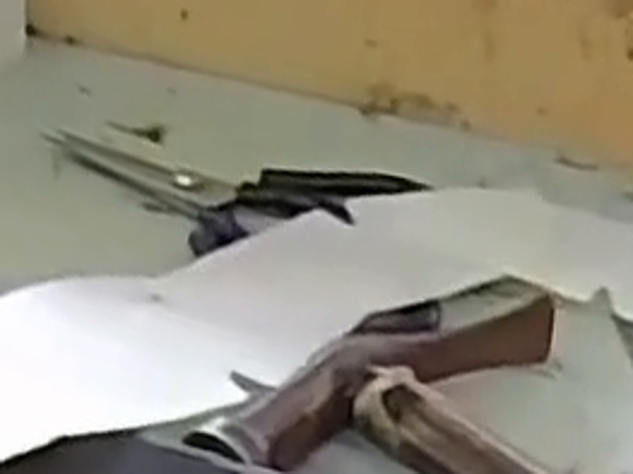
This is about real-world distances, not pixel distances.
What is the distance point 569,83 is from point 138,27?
200 millimetres

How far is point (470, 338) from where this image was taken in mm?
520

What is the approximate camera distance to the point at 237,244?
572 millimetres

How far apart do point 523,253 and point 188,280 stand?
14.1 cm

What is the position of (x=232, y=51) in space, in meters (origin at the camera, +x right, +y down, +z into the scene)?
(-0.038, -0.084, 0.701)

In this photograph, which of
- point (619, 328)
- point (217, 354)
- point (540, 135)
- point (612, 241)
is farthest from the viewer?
point (540, 135)

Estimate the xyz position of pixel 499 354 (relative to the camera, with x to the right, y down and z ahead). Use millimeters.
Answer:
(61, 40, 525)

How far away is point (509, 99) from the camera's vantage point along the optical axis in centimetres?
66.7

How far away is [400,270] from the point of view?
564 millimetres

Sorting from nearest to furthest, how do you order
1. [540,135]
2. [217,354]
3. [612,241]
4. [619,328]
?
[217,354] < [619,328] < [612,241] < [540,135]

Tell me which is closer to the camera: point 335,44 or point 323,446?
point 323,446

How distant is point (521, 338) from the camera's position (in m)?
0.53

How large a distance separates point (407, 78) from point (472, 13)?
49 mm

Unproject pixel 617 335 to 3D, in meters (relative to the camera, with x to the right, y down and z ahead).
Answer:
(0.105, 0.035, 0.551)

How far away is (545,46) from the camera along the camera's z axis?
2.102 feet

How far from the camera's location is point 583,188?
2.093 feet

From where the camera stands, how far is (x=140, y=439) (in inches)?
17.45

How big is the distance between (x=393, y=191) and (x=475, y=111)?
3.60 inches

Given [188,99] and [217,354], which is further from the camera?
[188,99]

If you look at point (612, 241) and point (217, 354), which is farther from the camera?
point (612, 241)

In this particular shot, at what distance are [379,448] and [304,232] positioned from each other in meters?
0.12

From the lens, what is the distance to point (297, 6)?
68.4 cm

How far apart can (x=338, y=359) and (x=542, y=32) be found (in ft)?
0.69
